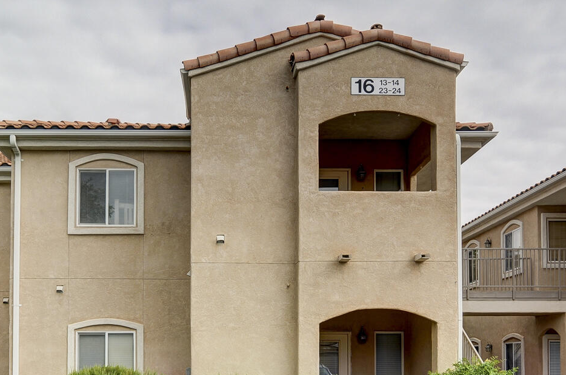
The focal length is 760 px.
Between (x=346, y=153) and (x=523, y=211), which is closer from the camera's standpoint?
(x=346, y=153)

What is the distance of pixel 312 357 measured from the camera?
46.7ft

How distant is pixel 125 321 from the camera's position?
629 inches

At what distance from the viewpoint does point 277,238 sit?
14777 millimetres

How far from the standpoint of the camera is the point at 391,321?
60.3 ft

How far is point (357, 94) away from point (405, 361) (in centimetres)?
706

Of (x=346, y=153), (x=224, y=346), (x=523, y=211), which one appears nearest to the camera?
(x=224, y=346)

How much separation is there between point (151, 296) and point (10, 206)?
411 centimetres

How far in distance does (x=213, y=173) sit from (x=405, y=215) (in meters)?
3.77

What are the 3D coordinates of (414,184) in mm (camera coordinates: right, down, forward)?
(3037, -69, 17962)

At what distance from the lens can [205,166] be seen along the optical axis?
14.8 metres

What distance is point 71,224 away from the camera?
15.9 m

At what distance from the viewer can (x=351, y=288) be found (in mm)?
14408

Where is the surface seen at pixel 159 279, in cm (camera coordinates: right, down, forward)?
(-265, 197, 1614)

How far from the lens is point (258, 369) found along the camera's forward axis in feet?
47.3

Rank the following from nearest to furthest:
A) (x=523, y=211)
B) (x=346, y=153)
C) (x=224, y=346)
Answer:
(x=224, y=346) < (x=346, y=153) < (x=523, y=211)

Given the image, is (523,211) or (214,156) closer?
(214,156)

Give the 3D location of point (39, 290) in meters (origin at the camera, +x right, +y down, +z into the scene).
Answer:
(-5.14, 2.18, 15.73)

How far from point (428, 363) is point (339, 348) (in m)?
2.80

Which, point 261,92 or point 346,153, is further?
point 346,153

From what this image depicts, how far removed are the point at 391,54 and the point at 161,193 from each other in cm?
556

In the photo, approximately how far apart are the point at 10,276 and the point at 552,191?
552 inches

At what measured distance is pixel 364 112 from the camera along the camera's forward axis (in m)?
15.2
